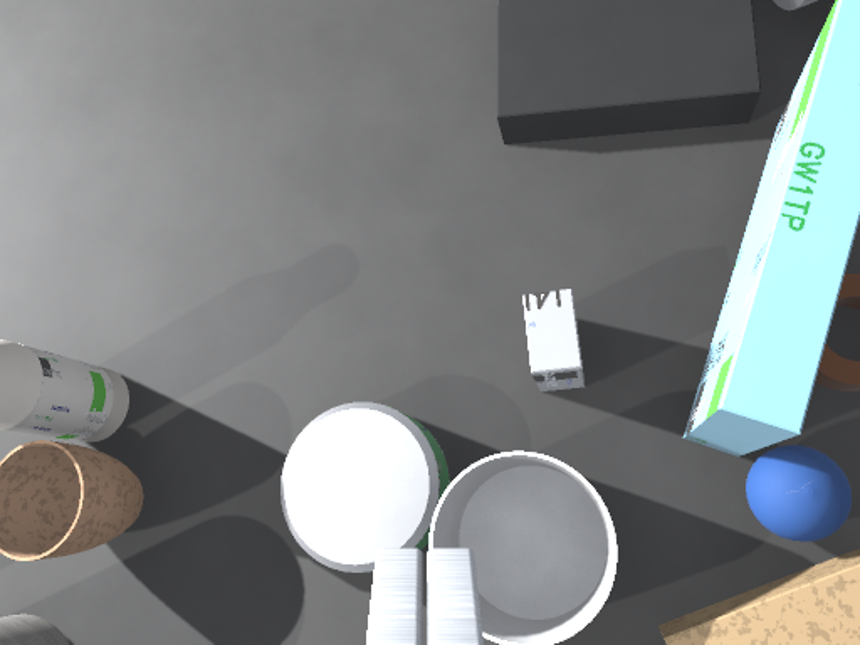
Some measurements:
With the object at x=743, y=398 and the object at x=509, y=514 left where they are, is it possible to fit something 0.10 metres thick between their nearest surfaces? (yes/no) no
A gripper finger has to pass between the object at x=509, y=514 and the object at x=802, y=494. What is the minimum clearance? 0.06 metres
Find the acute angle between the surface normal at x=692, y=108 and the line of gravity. 90°
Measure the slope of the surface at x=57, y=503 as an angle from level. 76°
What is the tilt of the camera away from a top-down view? 20°
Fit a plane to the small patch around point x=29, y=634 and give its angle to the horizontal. 90°
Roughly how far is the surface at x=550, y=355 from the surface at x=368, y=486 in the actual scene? 0.11 metres
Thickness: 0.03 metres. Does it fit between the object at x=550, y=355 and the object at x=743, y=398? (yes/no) yes
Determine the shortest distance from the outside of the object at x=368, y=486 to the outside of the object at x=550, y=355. 0.06 metres
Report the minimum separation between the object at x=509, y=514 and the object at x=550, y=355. 0.04 metres
